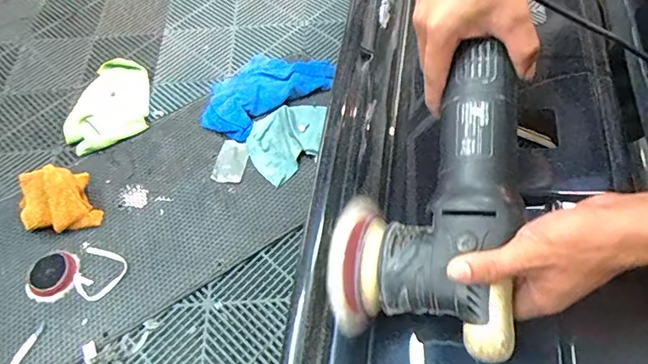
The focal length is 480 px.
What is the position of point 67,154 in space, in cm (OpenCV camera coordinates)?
(-58.5, -6.3, 109.4)

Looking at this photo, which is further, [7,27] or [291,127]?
[7,27]

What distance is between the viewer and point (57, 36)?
50.43 inches

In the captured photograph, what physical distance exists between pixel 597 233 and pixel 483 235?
7.4 cm

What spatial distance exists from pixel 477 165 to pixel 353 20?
11.29 inches

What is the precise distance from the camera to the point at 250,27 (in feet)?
4.189

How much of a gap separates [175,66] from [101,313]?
619mm

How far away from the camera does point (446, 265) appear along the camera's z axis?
1.192 feet

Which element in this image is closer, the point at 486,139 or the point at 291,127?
the point at 486,139

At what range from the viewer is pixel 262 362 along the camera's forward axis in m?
0.838

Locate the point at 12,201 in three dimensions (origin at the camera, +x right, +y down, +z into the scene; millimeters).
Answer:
(-665, 42, 1024)

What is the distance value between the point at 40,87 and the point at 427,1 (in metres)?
1.120

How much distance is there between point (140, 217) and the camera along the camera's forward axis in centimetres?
99.0

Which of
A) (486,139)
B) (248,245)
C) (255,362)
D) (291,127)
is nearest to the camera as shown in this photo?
(486,139)

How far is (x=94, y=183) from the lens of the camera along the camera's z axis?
1.012 m

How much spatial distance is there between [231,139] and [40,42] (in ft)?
2.085

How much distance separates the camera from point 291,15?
1285 mm

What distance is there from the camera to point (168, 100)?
3.779ft

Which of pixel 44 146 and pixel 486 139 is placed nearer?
pixel 486 139

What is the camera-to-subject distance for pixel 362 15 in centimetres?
59.1

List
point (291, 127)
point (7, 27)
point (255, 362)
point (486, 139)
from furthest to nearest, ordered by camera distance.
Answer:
point (7, 27) → point (291, 127) → point (255, 362) → point (486, 139)

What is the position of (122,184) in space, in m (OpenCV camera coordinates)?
(-0.429, 0.005, 1.022)

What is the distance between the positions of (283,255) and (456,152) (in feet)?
1.996
